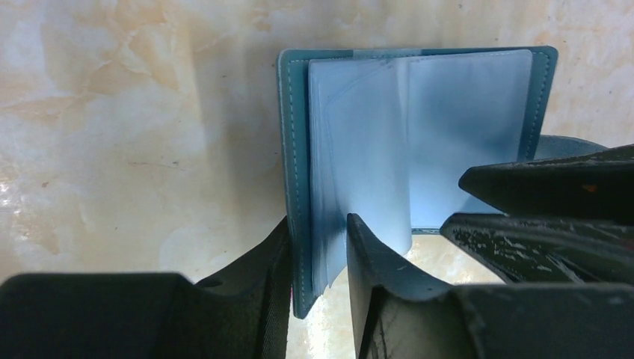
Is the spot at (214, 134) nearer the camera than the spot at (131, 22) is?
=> no
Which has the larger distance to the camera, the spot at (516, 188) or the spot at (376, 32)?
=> the spot at (376, 32)
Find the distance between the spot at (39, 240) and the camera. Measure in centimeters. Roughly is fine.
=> 12cm
